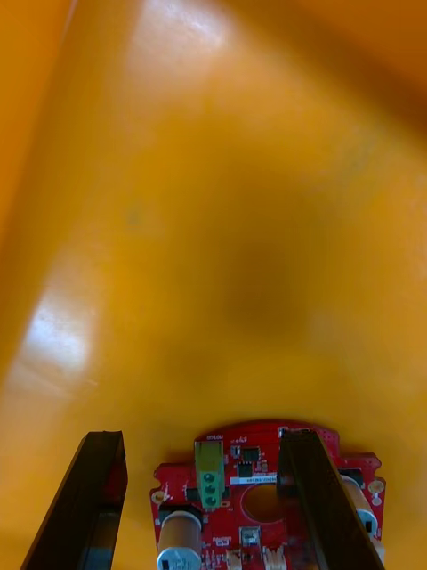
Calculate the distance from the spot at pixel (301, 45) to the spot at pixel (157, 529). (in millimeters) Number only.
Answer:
172
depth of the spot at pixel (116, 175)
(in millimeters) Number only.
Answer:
94
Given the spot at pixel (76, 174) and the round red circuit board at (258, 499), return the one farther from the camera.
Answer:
round red circuit board at (258, 499)
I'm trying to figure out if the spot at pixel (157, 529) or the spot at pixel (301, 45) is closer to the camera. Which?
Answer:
spot at pixel (301, 45)
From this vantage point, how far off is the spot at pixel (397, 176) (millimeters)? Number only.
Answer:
94
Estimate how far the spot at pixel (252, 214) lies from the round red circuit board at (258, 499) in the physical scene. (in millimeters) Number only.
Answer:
112
